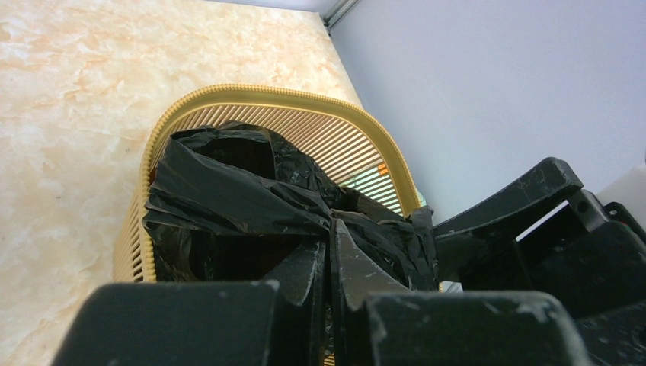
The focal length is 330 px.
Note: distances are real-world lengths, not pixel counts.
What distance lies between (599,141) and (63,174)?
85.9 cm

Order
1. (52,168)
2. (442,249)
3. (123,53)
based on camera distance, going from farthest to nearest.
(123,53) → (52,168) → (442,249)

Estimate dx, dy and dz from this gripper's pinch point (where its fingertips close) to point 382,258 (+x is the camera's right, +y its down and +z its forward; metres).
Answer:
(0.029, 0.022, 0.031)

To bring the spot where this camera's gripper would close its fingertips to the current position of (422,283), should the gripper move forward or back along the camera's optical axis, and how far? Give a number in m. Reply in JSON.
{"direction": "forward", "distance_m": 0.039}

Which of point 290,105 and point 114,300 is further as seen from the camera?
point 290,105

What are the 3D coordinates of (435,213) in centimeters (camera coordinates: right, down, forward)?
(28.4, 8.2, 87.3)

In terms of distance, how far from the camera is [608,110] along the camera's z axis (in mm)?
586

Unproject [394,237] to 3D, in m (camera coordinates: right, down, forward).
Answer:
(0.039, 0.031, 0.191)

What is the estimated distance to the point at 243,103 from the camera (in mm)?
260

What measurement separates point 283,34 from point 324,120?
0.51m

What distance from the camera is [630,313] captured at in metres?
0.12

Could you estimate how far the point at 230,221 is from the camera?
12.8 centimetres

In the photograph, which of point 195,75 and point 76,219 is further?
point 195,75

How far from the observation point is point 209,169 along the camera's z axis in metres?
0.13

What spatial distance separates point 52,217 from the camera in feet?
1.25

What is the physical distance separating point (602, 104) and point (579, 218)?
58.6 centimetres

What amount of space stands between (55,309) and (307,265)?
417 millimetres

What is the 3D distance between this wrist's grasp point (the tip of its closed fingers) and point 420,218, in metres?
0.08

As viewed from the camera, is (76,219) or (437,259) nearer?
(437,259)

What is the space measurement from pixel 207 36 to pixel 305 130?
406 mm

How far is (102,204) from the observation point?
0.42 m

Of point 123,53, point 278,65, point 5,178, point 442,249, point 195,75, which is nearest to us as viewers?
point 442,249

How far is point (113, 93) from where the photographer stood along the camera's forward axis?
0.47m

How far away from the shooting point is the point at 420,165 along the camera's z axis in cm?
86.1

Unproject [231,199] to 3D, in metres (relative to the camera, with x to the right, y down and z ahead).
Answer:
(-0.038, 0.006, 0.130)

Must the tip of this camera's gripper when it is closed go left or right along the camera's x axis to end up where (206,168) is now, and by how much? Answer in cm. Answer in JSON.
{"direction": "left", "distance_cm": 5.0}

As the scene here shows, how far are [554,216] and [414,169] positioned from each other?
709mm
